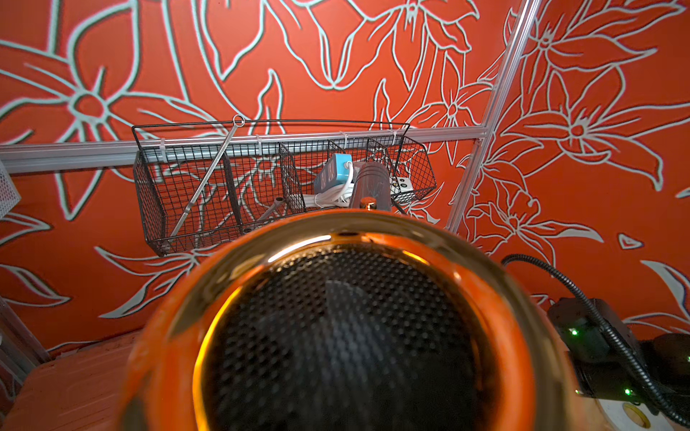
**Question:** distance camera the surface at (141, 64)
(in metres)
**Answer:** 0.367

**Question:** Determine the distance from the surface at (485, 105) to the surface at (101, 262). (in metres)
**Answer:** 1.059

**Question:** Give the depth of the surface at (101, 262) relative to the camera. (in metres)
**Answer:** 0.454

